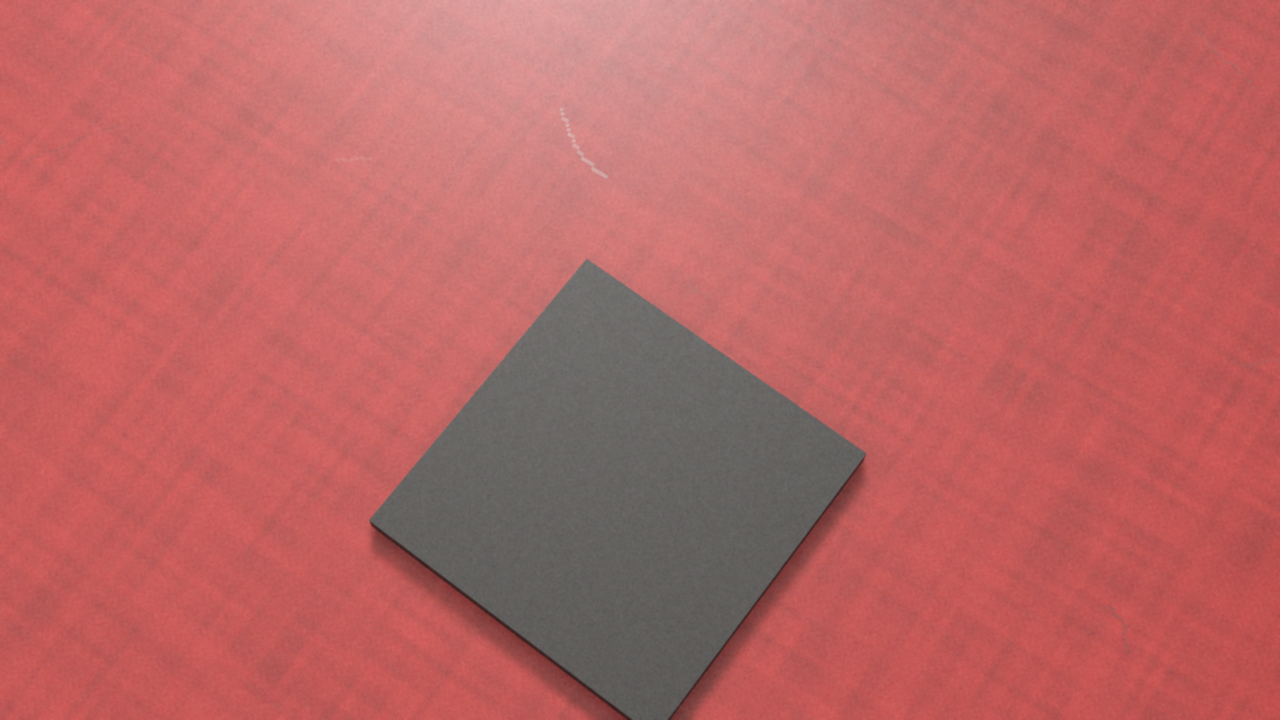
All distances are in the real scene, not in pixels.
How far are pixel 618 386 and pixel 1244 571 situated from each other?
104 mm

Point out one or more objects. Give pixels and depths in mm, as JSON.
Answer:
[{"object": "tile", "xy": [619, 495], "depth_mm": 305}]

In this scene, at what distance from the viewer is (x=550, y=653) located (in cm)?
29.6

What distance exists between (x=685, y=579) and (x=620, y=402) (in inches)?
1.23

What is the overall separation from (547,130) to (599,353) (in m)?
0.044

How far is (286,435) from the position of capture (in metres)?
0.313

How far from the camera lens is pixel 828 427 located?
30.9cm

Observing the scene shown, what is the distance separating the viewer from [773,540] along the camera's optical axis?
0.302 m

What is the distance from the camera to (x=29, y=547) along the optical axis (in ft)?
1.003

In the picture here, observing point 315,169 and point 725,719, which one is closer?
point 725,719

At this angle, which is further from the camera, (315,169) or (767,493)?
(315,169)

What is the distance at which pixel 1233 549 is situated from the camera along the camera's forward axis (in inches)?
12.04

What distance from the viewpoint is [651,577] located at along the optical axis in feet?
0.985

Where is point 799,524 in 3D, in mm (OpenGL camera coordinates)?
(25, -26, -303)

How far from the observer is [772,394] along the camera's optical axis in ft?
1.021

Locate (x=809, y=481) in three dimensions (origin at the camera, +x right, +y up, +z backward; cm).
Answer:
(2.7, -1.9, -30.6)

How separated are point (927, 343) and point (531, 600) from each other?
0.079 meters
